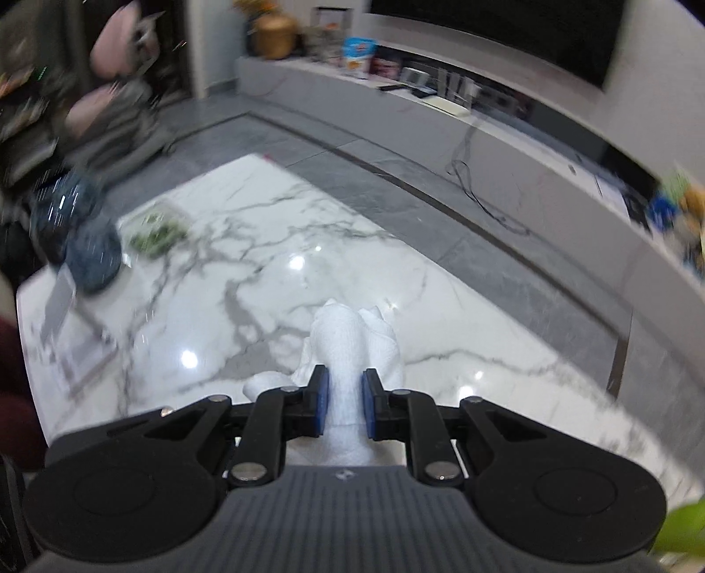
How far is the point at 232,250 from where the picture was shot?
0.462m

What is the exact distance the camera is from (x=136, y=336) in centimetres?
35.8

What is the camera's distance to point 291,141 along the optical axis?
152.9 centimetres

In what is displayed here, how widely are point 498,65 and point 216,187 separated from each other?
1.339m

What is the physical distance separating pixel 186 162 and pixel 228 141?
276 mm

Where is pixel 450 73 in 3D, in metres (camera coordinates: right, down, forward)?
(0.483, -1.050, 1.235)

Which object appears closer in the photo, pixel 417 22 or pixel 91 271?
pixel 91 271

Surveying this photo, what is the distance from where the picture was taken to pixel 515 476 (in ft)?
0.168

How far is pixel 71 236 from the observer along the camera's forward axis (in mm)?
317

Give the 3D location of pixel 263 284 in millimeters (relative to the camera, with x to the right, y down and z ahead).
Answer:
(-110, -18, 427)

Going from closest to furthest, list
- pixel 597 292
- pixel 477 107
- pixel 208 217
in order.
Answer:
pixel 208 217 < pixel 597 292 < pixel 477 107

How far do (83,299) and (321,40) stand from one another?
1957 mm

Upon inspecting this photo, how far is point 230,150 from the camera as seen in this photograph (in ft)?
4.774

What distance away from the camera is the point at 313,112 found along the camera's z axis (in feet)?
5.561

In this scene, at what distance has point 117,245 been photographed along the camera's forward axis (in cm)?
39.9

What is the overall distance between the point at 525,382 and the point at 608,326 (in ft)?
3.145

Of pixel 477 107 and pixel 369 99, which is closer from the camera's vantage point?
pixel 477 107

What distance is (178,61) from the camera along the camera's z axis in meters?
1.835

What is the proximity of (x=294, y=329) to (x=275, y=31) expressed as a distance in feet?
6.813

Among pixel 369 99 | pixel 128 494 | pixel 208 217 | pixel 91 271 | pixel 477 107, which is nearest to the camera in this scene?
pixel 128 494

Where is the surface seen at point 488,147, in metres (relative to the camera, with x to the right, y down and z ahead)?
(0.573, -0.608, 1.154)

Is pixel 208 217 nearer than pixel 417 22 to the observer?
Yes

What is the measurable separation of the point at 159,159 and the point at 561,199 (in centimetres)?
186.2
